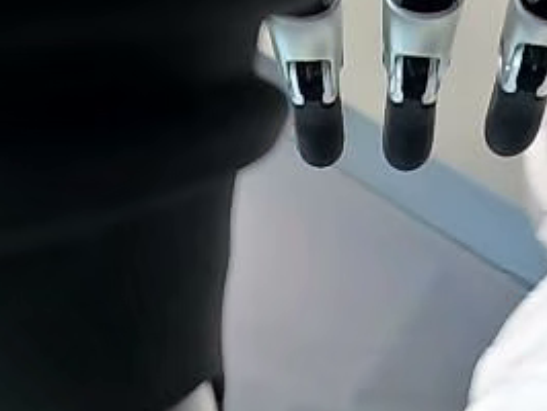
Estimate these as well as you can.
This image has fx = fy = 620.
Report the depth value at the spot at (95, 188).
2.1 inches.
How far into the scene is the spot at (192, 276), counting from the camera?
2.5 inches.
Let me know the depth of the spot at (404, 75).
6.9 inches.
Depth estimate for the spot at (177, 405), please.
2.6 inches.
